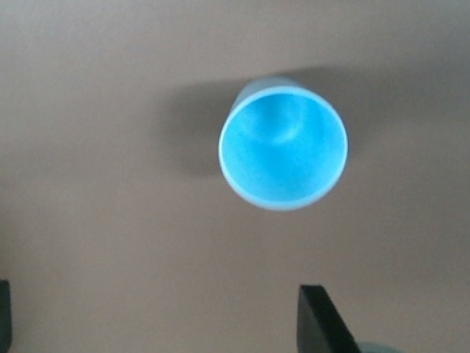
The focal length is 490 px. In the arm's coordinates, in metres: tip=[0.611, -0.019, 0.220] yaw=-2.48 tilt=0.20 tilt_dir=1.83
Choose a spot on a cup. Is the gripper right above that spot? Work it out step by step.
Cup: pixel (284, 136)
Spot straight below the gripper: (194, 128)
Error right in the picture ≈ 0.069 m
Error up in the picture ≈ -0.007 m
Picture right, in the arm's axes = (cos(yaw), sin(yaw)) = (cos(-2.48), sin(-2.48)) = (-0.789, -0.614)
Picture up, in the arm's axes = (-sin(yaw), cos(yaw)) = (0.614, -0.789)
Move = error right × picture right + error up × picture up = 0.069 × (-0.789, -0.614) + (-0.007) × (0.614, -0.789) = (-0.059, -0.037) m
Target = tip + move = (0.611, -0.019) + (-0.059, -0.037) = (0.552, -0.056) m
Length of the move = √((-0.059)² + (-0.037)²) = 0.070 m
Lined up (within 0.02 m)? 0.070 ≥ 0.02, so no
